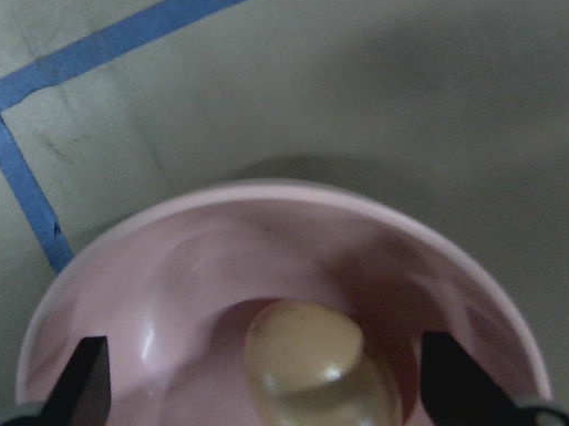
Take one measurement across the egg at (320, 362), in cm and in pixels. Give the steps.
True span ≈ 4.3 cm
Endpoints: (245, 362), (385, 362)
Span in the image = 385 - 245 = 140 px
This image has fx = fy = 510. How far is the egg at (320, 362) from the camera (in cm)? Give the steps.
Distance from the camera = focal length × true span / span in the image = 510 × 4.3 / 140 = 15.7 cm
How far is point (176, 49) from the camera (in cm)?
16.6
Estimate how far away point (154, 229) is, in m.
0.160
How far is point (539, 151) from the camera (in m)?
0.160
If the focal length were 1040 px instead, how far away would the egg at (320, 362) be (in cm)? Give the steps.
Distance from the camera = focal length × true span / span in the image = 1040 × 4.3 / 140 = 31.9 cm
